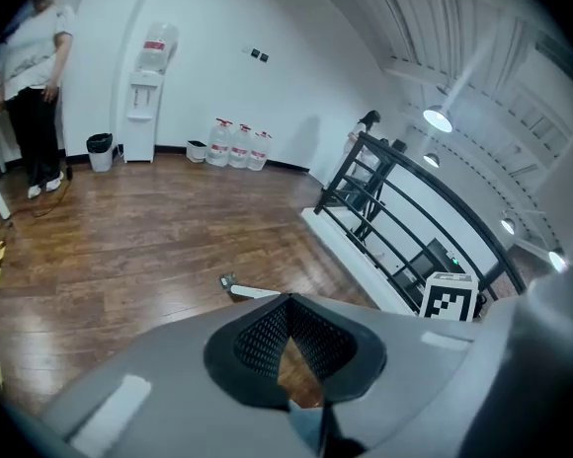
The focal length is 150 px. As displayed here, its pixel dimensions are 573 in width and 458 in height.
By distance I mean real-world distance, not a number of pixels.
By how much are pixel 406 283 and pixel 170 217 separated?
633.3 centimetres

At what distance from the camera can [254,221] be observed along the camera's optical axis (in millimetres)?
1191

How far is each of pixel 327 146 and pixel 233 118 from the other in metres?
1.969

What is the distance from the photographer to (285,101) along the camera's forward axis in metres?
1.680

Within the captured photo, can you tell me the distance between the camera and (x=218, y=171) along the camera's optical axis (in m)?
1.543

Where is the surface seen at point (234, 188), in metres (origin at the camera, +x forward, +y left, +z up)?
(1.431, 0.527, 0.416)

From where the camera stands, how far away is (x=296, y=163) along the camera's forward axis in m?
2.656

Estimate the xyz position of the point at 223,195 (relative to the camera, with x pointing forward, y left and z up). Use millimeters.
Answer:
(1260, 564, 297)

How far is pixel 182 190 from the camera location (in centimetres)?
106.5

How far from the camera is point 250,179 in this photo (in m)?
1.715

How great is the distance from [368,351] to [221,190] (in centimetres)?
147.7

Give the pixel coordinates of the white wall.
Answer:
[286, 82]

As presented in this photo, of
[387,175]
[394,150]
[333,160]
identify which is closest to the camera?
[394,150]

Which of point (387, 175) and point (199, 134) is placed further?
point (387, 175)

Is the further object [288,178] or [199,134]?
[288,178]

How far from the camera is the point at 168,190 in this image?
997mm

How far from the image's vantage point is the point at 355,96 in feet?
6.987

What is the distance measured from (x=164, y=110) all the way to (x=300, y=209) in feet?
6.156
